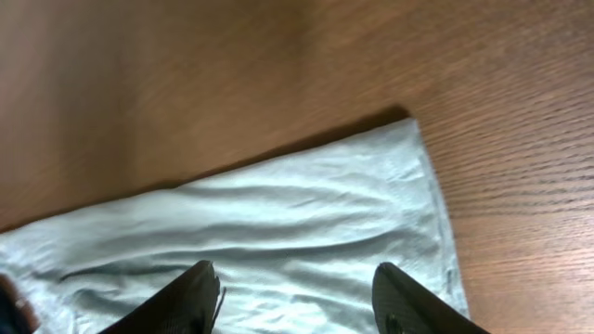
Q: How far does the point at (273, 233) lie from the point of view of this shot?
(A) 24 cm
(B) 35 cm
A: A
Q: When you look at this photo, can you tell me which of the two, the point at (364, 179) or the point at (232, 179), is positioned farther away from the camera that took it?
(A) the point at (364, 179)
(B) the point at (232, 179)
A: B
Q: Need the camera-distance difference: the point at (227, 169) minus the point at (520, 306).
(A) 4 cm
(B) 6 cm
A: B
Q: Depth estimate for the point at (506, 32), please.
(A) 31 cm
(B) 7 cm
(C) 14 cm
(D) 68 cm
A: C
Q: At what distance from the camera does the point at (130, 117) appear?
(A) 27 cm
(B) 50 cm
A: A
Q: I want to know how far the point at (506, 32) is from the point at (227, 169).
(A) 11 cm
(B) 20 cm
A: B
